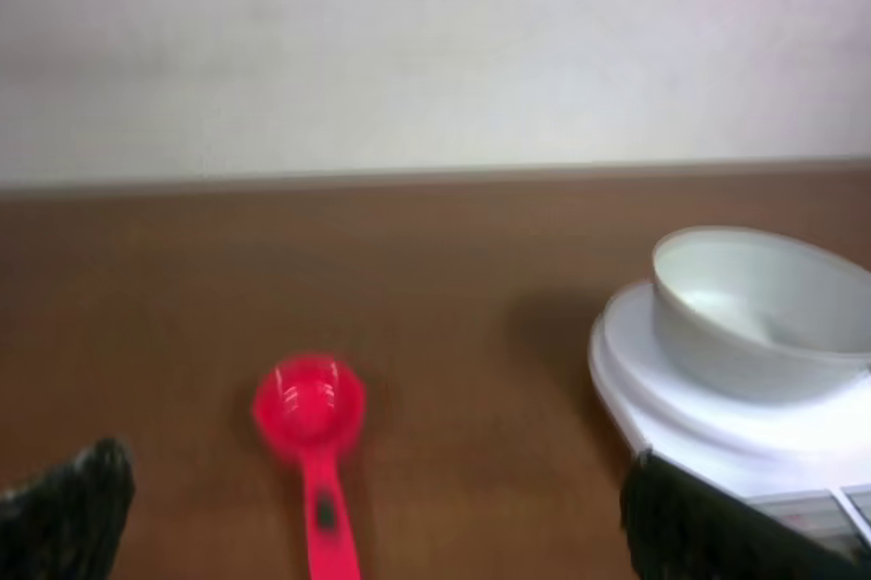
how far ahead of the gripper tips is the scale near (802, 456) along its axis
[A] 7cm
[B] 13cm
[B] 13cm
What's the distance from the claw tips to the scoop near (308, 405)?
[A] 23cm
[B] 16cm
[A] 23cm
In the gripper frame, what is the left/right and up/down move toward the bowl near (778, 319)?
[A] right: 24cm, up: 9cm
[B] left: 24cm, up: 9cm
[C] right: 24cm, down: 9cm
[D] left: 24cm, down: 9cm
[C] right: 24cm, down: 9cm
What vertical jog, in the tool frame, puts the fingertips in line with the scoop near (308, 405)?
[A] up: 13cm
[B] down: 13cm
[B] down: 13cm
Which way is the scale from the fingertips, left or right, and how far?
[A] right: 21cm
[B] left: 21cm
[A] right: 21cm
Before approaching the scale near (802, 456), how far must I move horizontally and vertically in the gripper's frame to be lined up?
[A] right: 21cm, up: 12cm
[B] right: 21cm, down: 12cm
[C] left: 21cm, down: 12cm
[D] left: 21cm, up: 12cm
[B] right: 21cm, down: 12cm
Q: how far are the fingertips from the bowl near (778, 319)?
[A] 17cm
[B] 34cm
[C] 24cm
[B] 34cm
